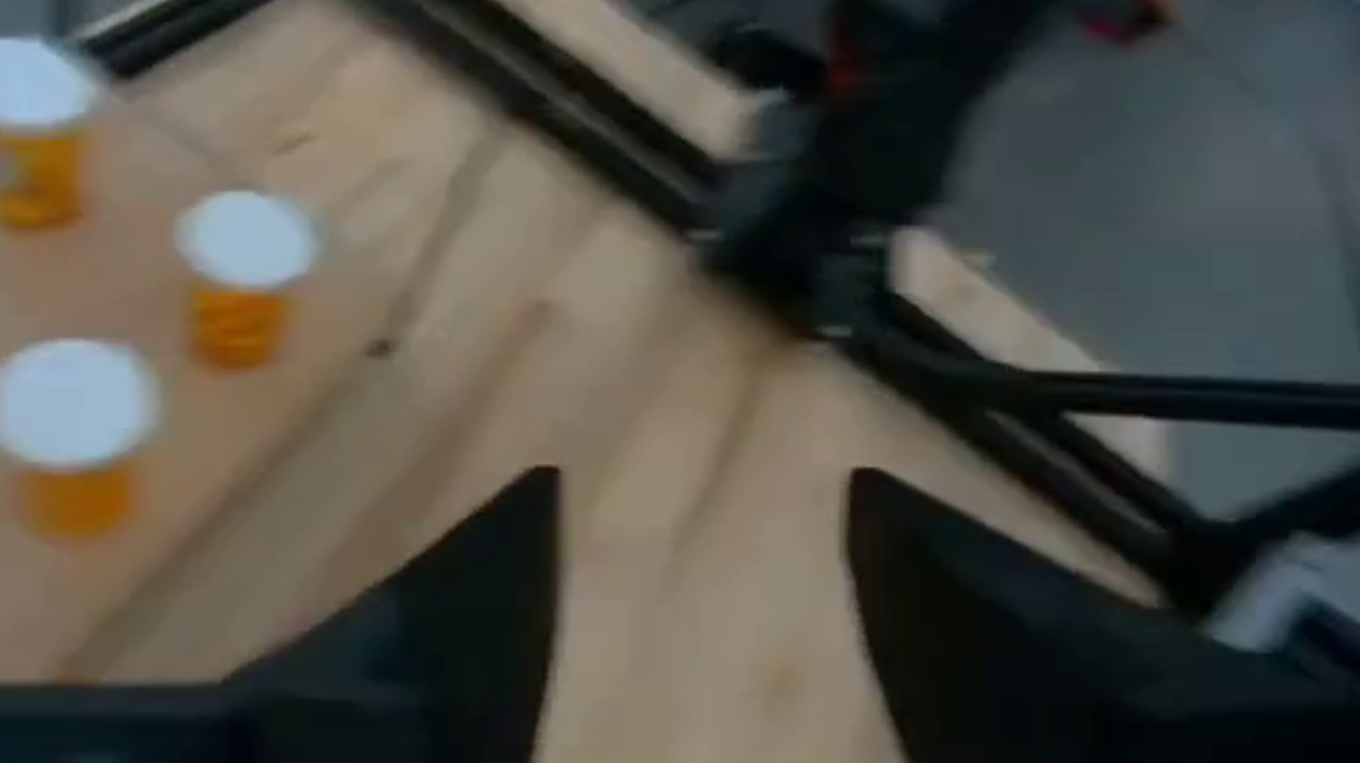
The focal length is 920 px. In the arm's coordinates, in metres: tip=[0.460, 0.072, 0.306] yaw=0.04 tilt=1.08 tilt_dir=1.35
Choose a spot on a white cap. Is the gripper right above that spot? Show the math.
White cap: at (66, 409)
Going straight down, the gripper lands: below the image
Offset right in the image ~ -0.111 m
Offset up in the image ~ 0.108 m
Image right, in the arm's axes = (cos(yaw), sin(yaw)) = (cos(0.04), sin(0.04)) = (0.999, 0.040)
Image up, in the arm's axes = (-sin(yaw), cos(yaw)) = (-0.040, 0.999)
Move = offset right * image right + offset up * image up = -0.111 * (0.999, 0.040) + 0.108 * (-0.040, 0.999) = (-0.115, 0.103) m
New position = tip + move = (0.460, 0.072) + (-0.115, 0.103) = (0.345, 0.175) m
Length of the move = sqrt((-0.115)**2 + 0.103**2) = 0.154 m
Lined up (within 0.02 m)? 0.154 >= 0.02, so no
